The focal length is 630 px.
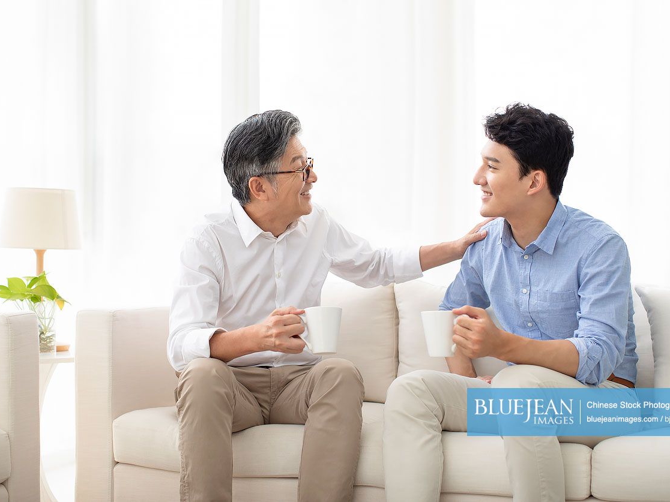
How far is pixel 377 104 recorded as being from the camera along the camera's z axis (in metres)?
2.82

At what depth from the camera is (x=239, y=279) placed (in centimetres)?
192

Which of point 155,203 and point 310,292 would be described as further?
point 155,203

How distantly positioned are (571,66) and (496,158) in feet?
3.50

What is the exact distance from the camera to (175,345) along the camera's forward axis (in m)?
1.75

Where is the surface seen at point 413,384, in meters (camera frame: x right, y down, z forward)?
(0.20, 0.34, 1.62)

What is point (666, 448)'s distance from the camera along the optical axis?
1.54m

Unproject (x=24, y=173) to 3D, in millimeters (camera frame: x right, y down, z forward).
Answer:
(-1498, -373, 3071)

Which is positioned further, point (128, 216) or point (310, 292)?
point (128, 216)

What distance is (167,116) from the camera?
319 centimetres

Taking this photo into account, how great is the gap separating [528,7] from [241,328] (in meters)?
1.91

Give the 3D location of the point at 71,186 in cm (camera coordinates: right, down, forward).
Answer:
(-131, -32, 316)

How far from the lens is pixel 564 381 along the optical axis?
1546mm

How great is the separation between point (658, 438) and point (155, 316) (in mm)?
1552

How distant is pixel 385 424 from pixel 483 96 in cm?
166

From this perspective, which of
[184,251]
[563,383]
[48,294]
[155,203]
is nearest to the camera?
[563,383]

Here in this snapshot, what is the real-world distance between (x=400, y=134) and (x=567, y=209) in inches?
43.8

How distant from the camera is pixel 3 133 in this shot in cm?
303

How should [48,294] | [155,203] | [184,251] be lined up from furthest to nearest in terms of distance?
[155,203]
[48,294]
[184,251]

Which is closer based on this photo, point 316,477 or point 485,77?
point 316,477

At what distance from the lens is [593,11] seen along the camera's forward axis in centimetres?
258

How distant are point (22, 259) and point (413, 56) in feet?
6.79

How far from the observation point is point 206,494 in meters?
1.49
